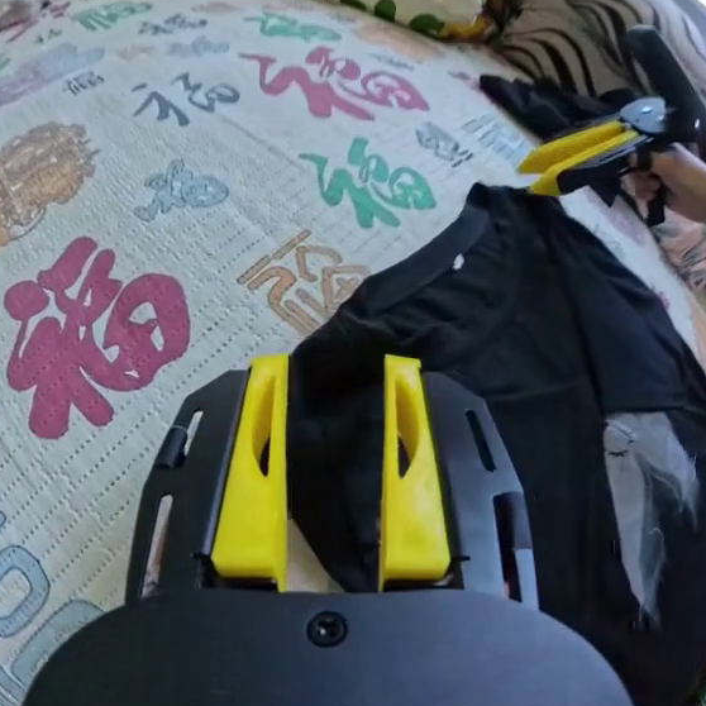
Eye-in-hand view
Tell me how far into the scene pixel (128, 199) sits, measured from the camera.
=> About 262mm.
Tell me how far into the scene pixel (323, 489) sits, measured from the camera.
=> About 207mm.
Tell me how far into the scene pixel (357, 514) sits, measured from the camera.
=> About 202mm.
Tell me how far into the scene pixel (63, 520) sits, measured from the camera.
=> About 161mm.
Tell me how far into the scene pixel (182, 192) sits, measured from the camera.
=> About 278mm.
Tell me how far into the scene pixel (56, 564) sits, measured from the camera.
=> About 148mm.
